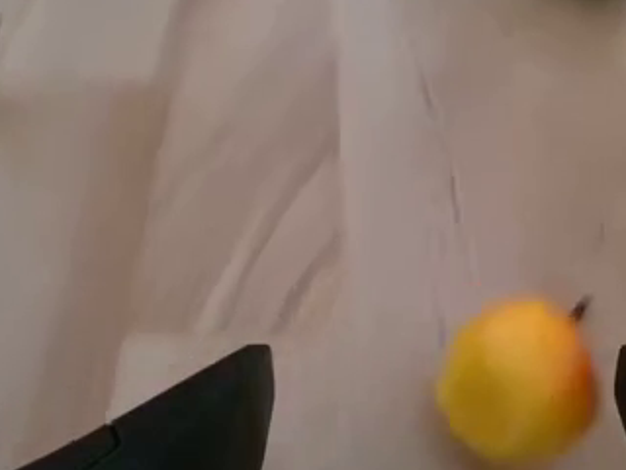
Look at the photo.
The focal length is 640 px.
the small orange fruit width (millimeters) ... 29
